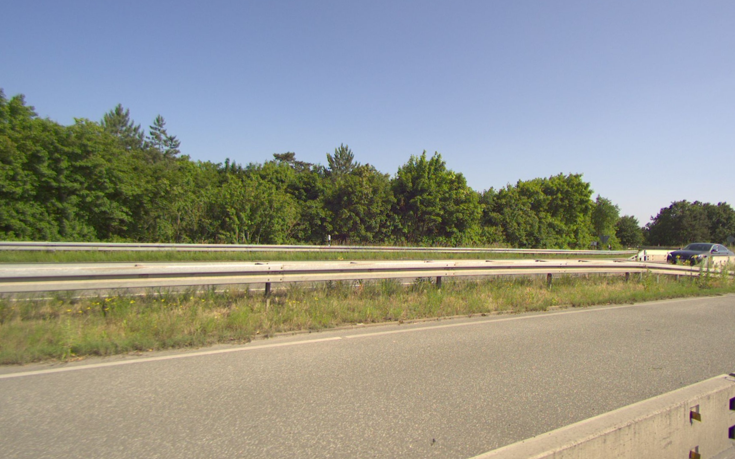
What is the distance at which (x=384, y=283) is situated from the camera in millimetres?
9157

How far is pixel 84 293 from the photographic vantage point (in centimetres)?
680

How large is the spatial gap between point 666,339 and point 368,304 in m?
4.72

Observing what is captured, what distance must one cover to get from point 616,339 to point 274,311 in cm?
522

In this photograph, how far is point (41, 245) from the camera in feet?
56.1

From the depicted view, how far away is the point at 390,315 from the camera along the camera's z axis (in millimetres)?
7356

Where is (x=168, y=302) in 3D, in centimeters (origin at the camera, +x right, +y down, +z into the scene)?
(-315, 111, 667)

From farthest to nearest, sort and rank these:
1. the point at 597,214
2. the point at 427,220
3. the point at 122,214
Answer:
the point at 597,214 → the point at 427,220 → the point at 122,214

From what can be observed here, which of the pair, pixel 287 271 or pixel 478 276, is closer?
pixel 287 271

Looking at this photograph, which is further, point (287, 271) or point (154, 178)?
point (154, 178)

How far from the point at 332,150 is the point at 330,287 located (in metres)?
43.0

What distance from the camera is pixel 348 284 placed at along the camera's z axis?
28.4ft

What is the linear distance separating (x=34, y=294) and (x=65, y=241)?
1302 centimetres

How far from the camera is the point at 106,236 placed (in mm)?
22185

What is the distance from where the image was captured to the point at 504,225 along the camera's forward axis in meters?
41.6

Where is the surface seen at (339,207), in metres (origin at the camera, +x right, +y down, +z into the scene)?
(-2.04, -1.52, 30.29)

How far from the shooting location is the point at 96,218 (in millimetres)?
25956

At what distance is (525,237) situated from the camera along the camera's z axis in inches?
1712

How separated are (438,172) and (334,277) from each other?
88.3 feet

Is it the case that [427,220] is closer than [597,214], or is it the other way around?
[427,220]

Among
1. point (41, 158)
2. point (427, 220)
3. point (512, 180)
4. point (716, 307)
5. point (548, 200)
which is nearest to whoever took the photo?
point (716, 307)

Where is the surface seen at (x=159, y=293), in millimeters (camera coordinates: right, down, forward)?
(-3276, 964, 6625)

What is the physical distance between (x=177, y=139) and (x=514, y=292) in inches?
1443
